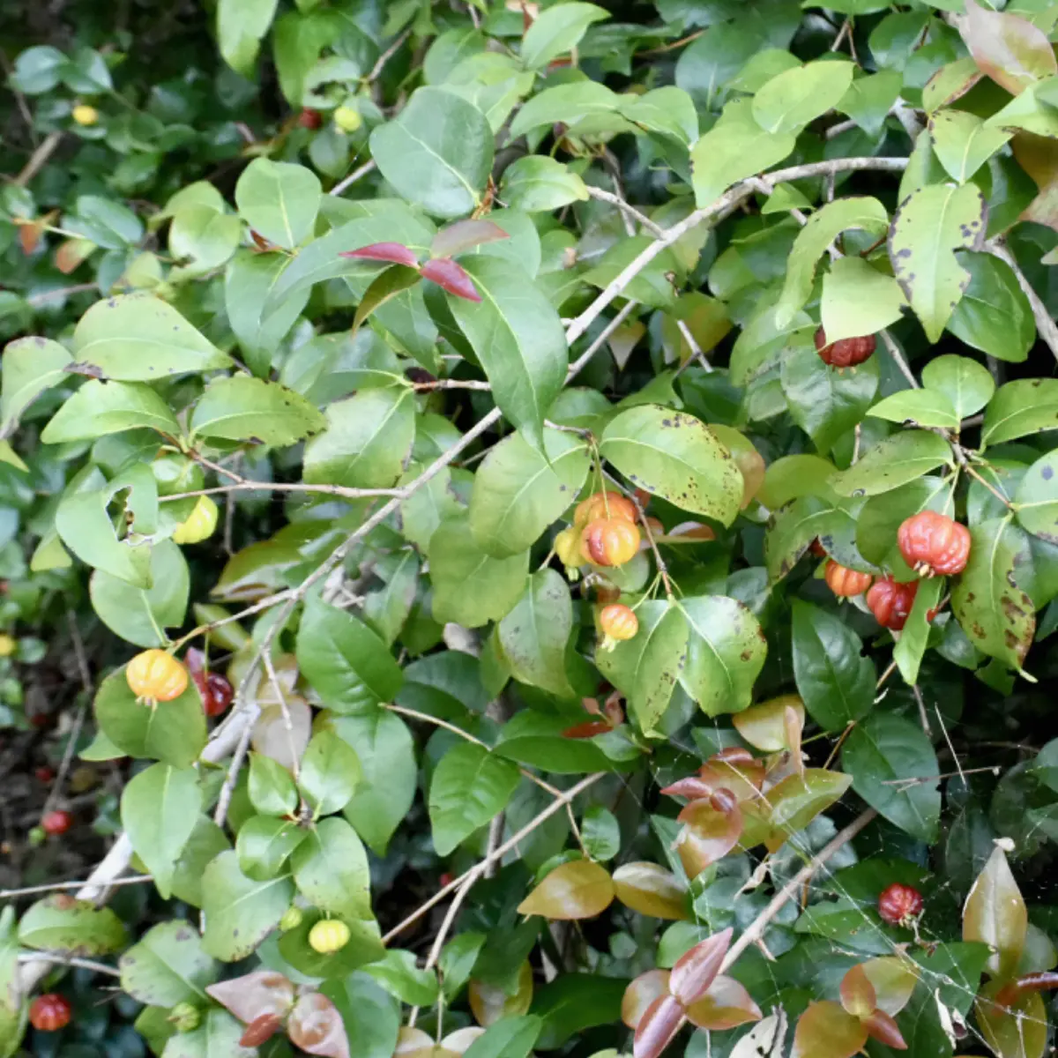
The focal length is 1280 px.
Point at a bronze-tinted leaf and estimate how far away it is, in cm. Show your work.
Location: (996, 916)
Endpoints: (995, 847), (1003, 978)
Size in the image = √((1003 - 995)² + (978 - 847)²) = 131 px
Real size ≈ 4.5 cm
Distance = focal length · real size / size in the image = 1280 · 4.5 / 131 = 44.0 cm
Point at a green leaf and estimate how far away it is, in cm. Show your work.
Location: (513, 339)
Endpoints: (486, 255), (540, 445)
Size in the image = √((540 - 486)² + (445 - 255)²) = 198 px
Real size ≈ 5.8 cm
Distance = focal length · real size / size in the image = 1280 · 5.8 / 198 = 37.5 cm
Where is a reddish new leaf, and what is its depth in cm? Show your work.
Location: (254, 994)
Endpoints: (207, 994), (293, 994)
Size in the image = 293 - 207 = 86 px
Real size ≈ 3.3 cm
Distance = focal length · real size / size in the image = 1280 · 3.3 / 86 = 49.1 cm
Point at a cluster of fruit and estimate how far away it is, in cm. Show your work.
Location: (919, 554)
Endpoints: (841, 598), (966, 528)
Size in the image = √((966 - 841)² + (598 - 528)²) = 143 px
Real size ≈ 4.3 cm
Distance = focal length · real size / size in the image = 1280 · 4.3 / 143 = 38.5 cm
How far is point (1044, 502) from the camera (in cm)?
37.9
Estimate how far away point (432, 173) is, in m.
0.412
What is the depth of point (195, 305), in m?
0.581
